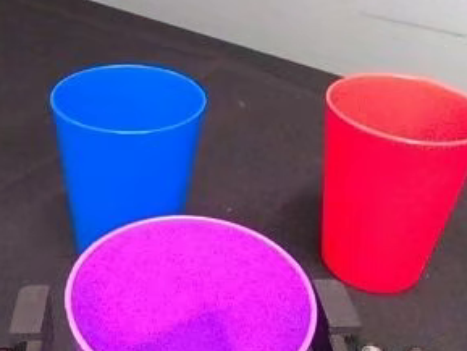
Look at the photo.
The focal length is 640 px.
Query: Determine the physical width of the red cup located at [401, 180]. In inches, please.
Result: Looks like 2.2 in.
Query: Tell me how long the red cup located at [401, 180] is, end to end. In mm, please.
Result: About 94 mm.
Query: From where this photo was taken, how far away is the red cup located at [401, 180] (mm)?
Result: That's 241 mm.
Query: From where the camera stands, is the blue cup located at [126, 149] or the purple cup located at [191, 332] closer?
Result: The purple cup is closer.
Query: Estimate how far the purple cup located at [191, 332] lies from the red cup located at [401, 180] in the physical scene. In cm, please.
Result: I get 10.6 cm.
